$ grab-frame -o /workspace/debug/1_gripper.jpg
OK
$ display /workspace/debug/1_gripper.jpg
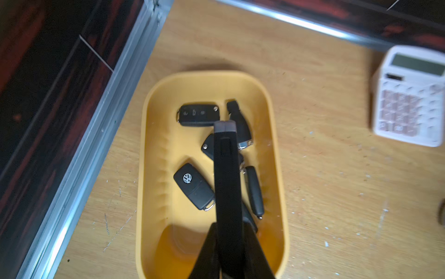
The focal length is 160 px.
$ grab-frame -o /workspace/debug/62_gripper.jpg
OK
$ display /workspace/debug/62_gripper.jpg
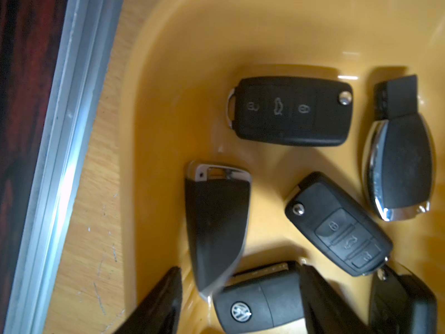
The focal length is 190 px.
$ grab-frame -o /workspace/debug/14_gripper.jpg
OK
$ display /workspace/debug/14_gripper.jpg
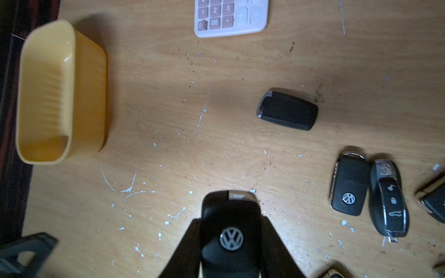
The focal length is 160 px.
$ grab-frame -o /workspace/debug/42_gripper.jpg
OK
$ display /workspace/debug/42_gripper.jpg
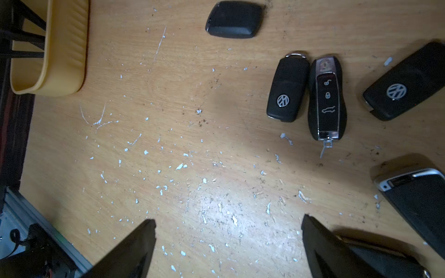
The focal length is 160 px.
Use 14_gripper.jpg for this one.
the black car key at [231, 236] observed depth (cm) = 7.4
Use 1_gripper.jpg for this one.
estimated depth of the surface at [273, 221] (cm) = 19.7
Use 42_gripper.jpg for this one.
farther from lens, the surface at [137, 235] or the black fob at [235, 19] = black fob at [235, 19]
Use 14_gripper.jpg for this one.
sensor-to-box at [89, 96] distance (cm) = 28.3
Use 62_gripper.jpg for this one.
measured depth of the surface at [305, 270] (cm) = 9.4
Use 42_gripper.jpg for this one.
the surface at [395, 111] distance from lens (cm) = 12.9
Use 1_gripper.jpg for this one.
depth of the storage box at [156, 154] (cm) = 22.4
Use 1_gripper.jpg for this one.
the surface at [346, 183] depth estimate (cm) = 25.9
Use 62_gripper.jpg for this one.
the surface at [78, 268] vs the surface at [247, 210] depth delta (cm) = 4.8
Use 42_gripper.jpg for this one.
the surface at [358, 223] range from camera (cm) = 14.6
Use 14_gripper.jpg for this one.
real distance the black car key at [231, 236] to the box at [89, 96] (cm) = 34.7
